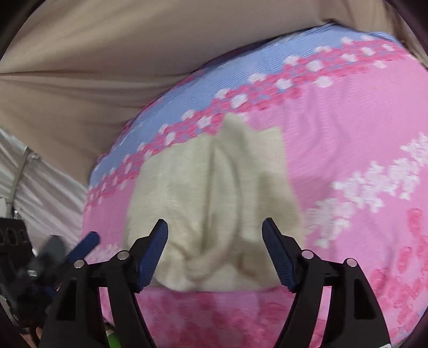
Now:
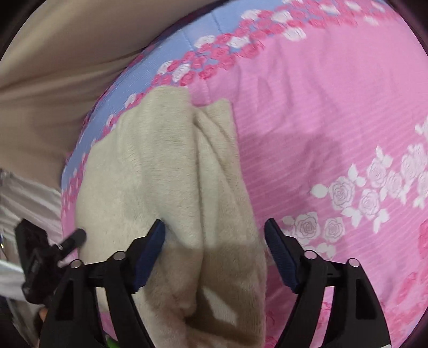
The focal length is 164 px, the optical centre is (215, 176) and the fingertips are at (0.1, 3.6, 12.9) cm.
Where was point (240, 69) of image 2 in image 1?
[287, 106]
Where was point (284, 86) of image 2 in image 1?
[316, 122]
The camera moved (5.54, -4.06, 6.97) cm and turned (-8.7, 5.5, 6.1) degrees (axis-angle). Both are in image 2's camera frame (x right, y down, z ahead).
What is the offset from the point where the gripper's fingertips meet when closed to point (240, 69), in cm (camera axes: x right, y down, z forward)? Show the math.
In image 1: (287, 106)
Lens distortion: too large to triangulate
Depth by eye ≈ 16.8 cm
Right of the camera ≈ 3.1 cm
Down from the camera ≈ -13.1 cm
From the fingertips = (right, down, depth) − fingertips = (3.1, -13.1, 16.8) − (0.1, 3.6, 12.9) = (3.0, -16.7, 3.9) cm
Between the fingers? no
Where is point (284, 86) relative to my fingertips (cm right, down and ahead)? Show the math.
In image 1: (316, 122)
Lens distortion: too large to triangulate
Depth by eye ≈ 13.7 cm
Right of the camera ≈ 7.0 cm
Down from the camera ≈ -9.1 cm
From the fingertips = (right, down, depth) − fingertips = (7.0, -9.1, 13.7) − (0.1, 3.6, 12.9) = (6.9, -12.7, 0.8) cm
Between the fingers? no
